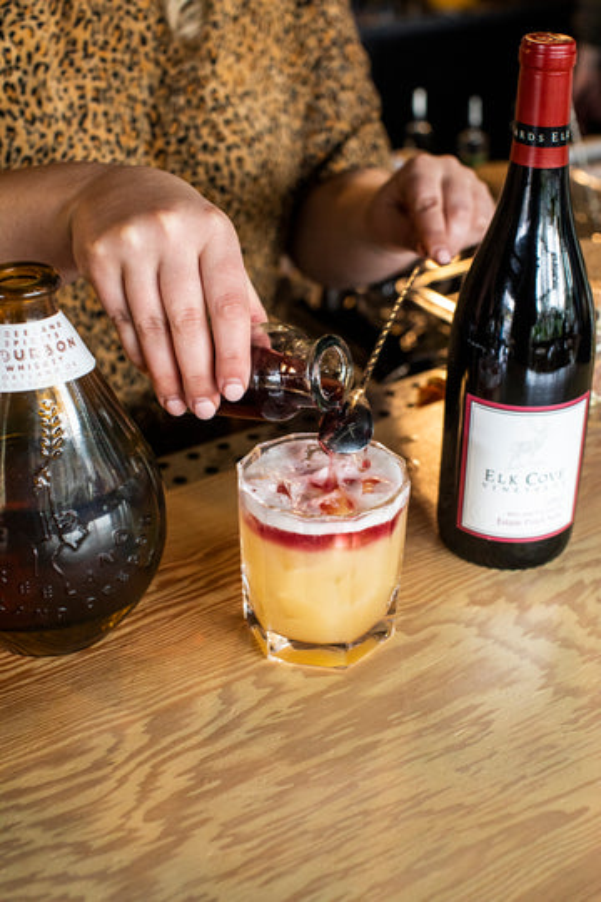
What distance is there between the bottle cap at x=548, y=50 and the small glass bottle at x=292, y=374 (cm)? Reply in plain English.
Roughly 21.2 centimetres.
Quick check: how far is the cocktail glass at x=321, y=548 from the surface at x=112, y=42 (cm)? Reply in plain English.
Estimated: 54.5 centimetres.
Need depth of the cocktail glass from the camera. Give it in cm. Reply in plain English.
71.7 centimetres.
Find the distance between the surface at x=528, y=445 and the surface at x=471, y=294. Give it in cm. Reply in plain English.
About 10.7 centimetres.
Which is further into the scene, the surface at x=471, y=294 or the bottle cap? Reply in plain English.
The surface at x=471, y=294 lies farther out.
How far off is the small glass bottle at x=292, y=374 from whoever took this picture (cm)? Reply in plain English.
Roughly 74.6 centimetres from the viewpoint.
